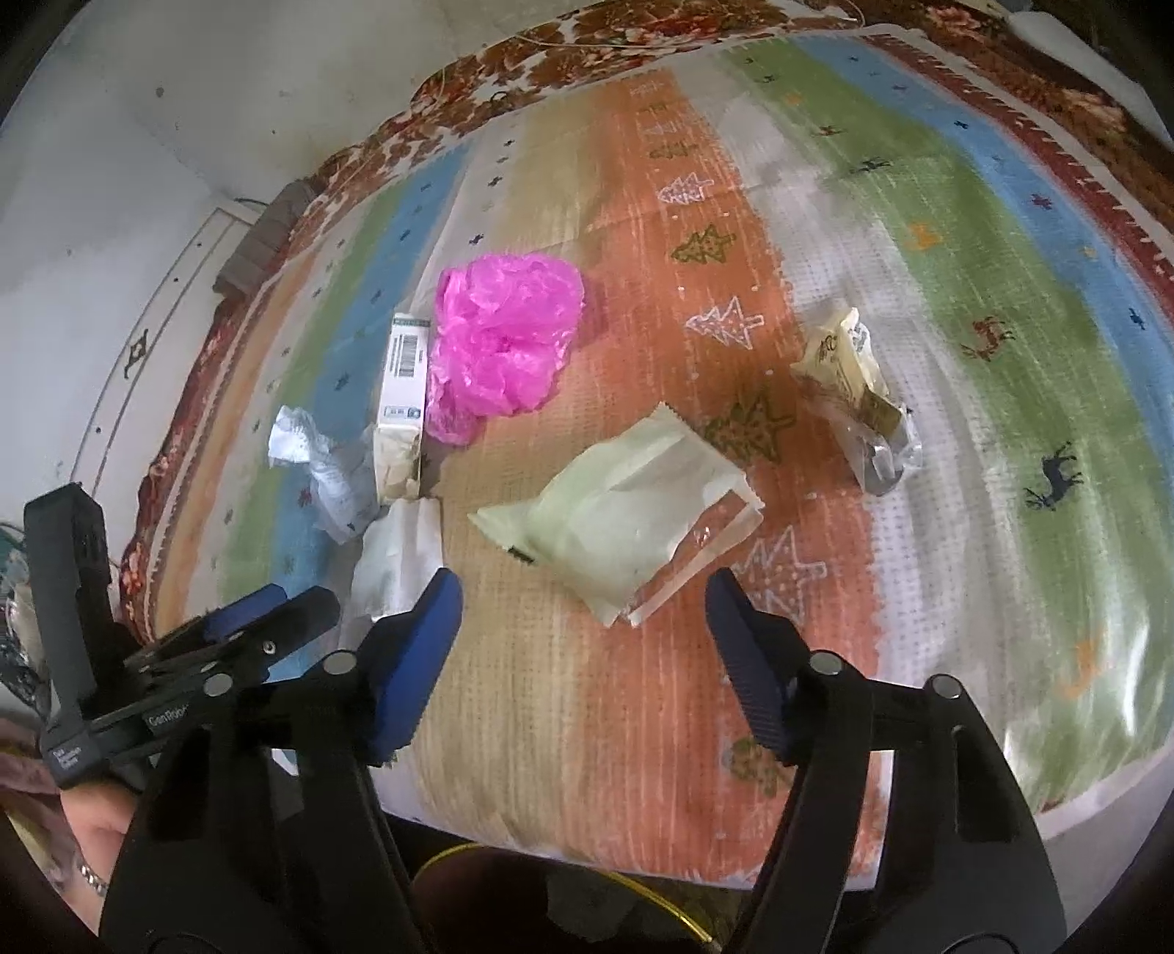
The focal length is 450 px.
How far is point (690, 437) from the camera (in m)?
0.158
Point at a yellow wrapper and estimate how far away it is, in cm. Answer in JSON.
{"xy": [858, 388], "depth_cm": 14.6}
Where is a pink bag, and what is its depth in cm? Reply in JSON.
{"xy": [507, 338], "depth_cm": 22.3}
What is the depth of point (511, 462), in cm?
24.3
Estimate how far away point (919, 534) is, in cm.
14.1
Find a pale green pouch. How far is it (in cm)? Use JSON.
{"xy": [630, 505], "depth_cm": 13.7}
